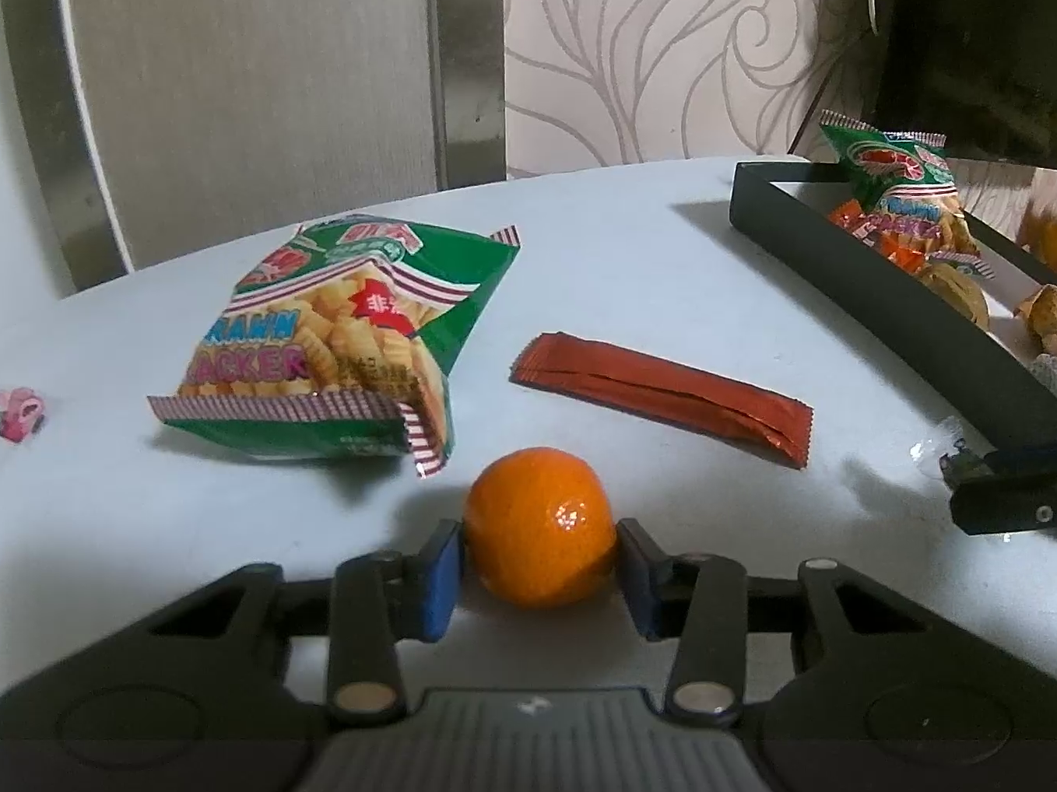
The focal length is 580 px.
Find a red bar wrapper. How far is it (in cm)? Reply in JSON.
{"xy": [664, 399], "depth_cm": 21.1}
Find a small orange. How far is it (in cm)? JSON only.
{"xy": [539, 535], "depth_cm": 12.6}
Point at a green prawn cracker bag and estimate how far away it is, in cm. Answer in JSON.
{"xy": [341, 348], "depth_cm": 15.6}
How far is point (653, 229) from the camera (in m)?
0.345
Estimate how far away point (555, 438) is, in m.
0.208
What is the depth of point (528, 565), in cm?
12.6
